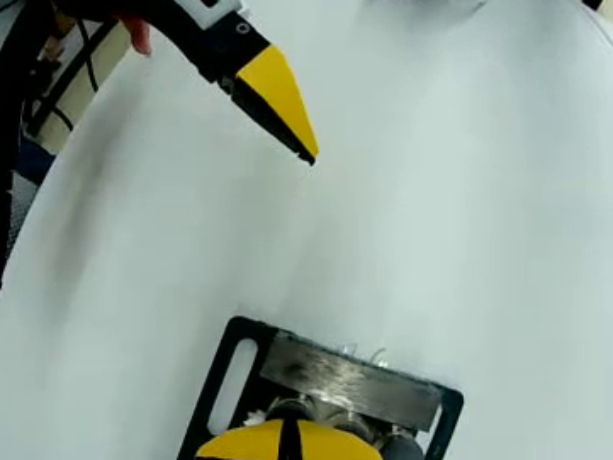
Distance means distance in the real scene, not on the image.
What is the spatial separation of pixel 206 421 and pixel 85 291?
0.112 meters

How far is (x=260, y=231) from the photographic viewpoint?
20.7 cm

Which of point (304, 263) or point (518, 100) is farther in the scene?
point (518, 100)

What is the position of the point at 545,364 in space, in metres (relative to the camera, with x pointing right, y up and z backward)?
(0.153, -0.081, -0.179)

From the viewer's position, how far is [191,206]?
213mm

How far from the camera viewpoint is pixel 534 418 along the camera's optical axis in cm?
16.8

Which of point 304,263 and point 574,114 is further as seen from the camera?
point 574,114

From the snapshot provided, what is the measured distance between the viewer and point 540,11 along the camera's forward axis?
29.1cm

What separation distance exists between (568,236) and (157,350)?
27.9 centimetres

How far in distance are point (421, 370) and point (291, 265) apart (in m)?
0.095

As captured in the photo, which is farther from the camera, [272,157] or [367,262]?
[272,157]

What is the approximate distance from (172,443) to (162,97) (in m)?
0.236

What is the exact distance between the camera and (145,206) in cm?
21.3

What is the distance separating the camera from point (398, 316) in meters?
0.191

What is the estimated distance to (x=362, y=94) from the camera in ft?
0.785

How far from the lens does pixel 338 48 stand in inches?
10.04

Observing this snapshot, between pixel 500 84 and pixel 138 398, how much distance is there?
0.343 meters

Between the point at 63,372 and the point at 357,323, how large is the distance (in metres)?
0.187

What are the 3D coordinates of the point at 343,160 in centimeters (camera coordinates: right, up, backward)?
(2.4, 4.4, -22.2)

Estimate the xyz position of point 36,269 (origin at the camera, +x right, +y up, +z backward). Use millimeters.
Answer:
(-190, -25, -200)

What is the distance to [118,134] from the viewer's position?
0.764 feet
